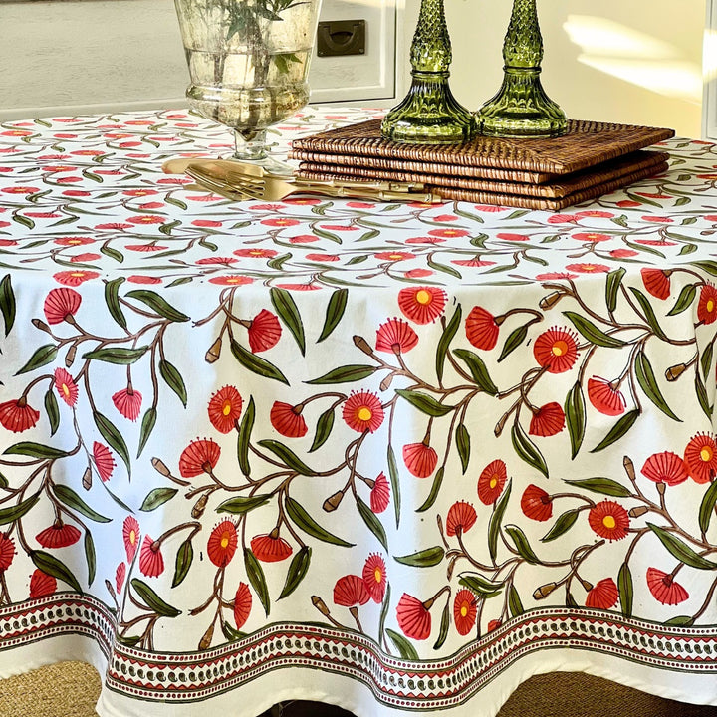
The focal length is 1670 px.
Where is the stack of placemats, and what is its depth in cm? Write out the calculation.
Position in the image: (493, 161)
Edges: (290, 155), (666, 164)
Size in the image = sqrt((666 - 290)^2 + (164 - 155)^2) = 376 px
Physical size: about 34.0 cm
Distance from the camera = focal length * physical size / size in the image = 1670 * 34.0 / 376 = 151.0 cm
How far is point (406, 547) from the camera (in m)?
1.197
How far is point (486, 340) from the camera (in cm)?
120.9
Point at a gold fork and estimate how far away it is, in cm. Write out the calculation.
Position in the image: (287, 186)
Edges: (185, 170), (440, 198)
Size in the image = sqrt((440 - 185)^2 + (198 - 170)^2) = 257 px
Physical size: about 23.2 cm
Distance from the camera = focal length * physical size / size in the image = 1670 * 23.2 / 257 = 150.8 cm
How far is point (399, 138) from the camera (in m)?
1.566
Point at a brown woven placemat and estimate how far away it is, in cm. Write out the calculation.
Position in the image: (489, 149)
Edges: (292, 149), (671, 134)
Size in the image = sqrt((671 - 292)^2 + (149 - 134)^2) = 379 px
Physical size: about 34.7 cm
Distance from the camera = focal length * physical size / size in the image = 1670 * 34.7 / 379 = 152.9 cm
